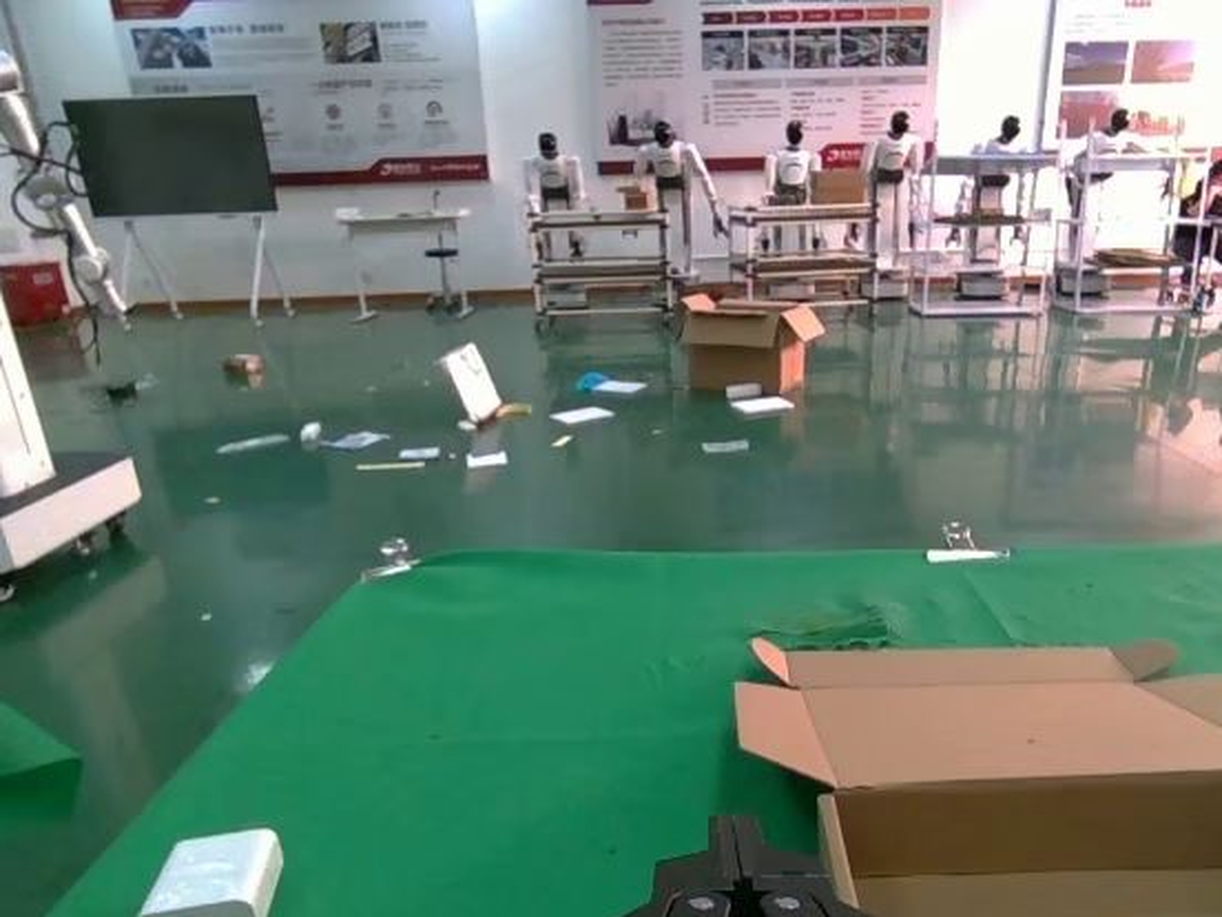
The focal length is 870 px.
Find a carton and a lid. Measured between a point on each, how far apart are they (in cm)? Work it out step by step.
Carton: pixel (740, 342), depth ≈ 401.3 cm
Lid: pixel (877, 718), depth ≈ 51.4 cm
Offset in the image plane ≈ 96.9 cm
Depth offset = 401.3 − 51.4 = 349.9 cm
Straight-line distance = √(offset in the image plane² + depth offset²) = √(96.9² + 349.9²) = 363.1 cm
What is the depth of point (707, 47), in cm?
513.0
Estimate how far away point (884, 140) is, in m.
5.045
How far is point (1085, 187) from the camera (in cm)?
494.4
